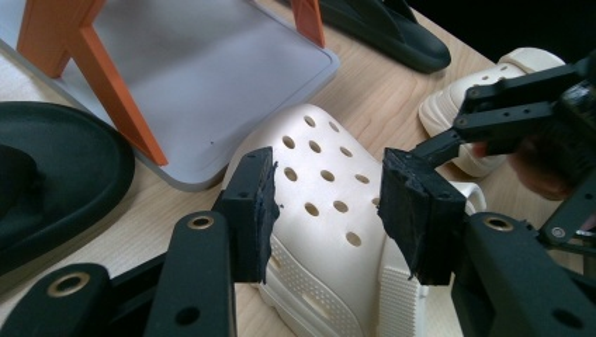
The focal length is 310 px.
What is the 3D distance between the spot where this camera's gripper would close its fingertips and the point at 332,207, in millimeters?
58

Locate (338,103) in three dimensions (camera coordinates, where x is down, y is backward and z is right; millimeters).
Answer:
(-70, -327, 43)

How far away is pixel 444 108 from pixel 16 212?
13.69 inches

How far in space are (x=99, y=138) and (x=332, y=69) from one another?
0.780ft

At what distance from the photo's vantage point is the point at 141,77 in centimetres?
25.2

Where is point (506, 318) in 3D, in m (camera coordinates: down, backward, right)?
(0.026, -0.053, 0.037)

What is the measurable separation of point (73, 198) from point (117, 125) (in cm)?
5.7

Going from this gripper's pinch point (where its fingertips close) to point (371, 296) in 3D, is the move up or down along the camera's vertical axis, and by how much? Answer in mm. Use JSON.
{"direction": "down", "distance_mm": 55}

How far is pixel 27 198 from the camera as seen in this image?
0.544ft

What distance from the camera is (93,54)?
6.52 inches

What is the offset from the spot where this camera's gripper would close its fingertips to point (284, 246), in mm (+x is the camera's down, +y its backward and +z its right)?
(33, -47, -17)

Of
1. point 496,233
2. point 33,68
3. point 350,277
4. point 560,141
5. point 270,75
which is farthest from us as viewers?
point 270,75

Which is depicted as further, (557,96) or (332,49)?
(332,49)

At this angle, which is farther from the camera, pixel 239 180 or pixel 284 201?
pixel 284 201

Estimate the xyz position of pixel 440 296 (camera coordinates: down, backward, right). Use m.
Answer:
(0.100, -0.235, 0.111)

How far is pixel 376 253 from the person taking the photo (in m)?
0.153

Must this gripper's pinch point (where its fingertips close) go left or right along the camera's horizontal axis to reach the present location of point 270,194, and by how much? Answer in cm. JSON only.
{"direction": "left", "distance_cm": 1.8}

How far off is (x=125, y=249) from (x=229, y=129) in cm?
11.6

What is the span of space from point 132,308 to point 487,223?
7.9 centimetres

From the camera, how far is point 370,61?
39.6 cm

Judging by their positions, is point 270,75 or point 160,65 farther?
point 270,75

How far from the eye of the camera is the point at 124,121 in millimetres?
196

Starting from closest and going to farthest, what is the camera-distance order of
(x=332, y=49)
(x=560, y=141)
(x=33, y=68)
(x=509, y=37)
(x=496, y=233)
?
(x=496, y=233) → (x=560, y=141) → (x=33, y=68) → (x=332, y=49) → (x=509, y=37)

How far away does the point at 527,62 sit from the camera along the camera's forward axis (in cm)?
32.4

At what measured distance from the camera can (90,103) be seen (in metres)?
0.220

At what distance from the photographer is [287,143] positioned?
0.633 feet

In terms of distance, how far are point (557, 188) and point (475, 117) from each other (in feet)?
0.235
